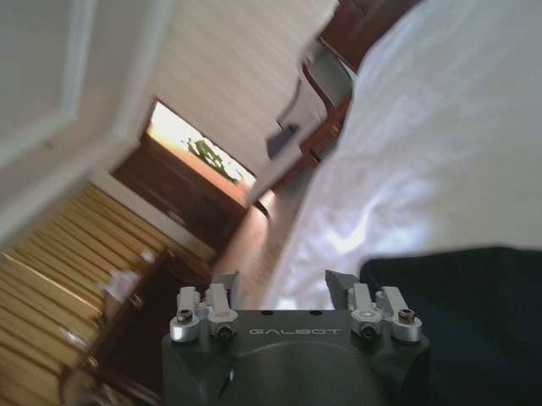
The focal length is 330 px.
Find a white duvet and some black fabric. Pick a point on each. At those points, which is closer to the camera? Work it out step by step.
White duvet: at (434, 169), depth ≈ 43.5 cm
Black fabric: at (275, 141), depth ≈ 374.9 cm
Compare the depths: 43.5 < 374.9
Answer: white duvet
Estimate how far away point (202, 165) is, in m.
5.12
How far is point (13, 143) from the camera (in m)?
3.10
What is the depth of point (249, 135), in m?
4.21
